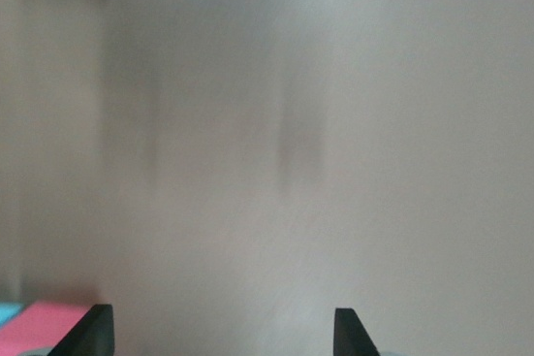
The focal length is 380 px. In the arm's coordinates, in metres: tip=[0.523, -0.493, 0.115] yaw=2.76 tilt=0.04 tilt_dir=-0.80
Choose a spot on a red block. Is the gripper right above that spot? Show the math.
Red block: at (31, 340)
Going straight down, the gripper lands at: (240, 255)
Error right in the picture ≈ -0.137 m
Error up in the picture ≈ -0.044 m
Picture right, in the arm's axes = (cos(yaw), sin(yaw)) = (cos(2.76), sin(2.76)) = (-0.928, 0.372)
Picture up, in the arm's axes = (-sin(yaw), cos(yaw)) = (-0.372, -0.928)
Move = error right · picture right + error up · picture up = -0.137 · (-0.928, 0.372) + (-0.044) · (-0.372, -0.928) = (0.144, -0.010) m
Target = tip + move = (0.523, -0.493) + (0.144, -0.010) = (0.667, -0.503) m
Distance to move = √(0.144² + (-0.010)²) = 0.144 m
Lined up (within 0.02 m)? 0.144 ≥ 0.02, so no
